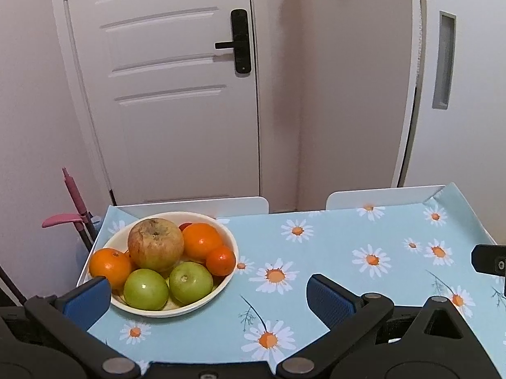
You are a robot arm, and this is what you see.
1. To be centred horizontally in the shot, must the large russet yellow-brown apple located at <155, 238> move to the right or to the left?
right
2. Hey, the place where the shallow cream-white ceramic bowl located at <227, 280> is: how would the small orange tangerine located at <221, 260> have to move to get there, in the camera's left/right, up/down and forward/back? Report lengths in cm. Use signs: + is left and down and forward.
[-0.8, 2.6, 0.3]
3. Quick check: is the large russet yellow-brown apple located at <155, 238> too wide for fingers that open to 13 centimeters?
no
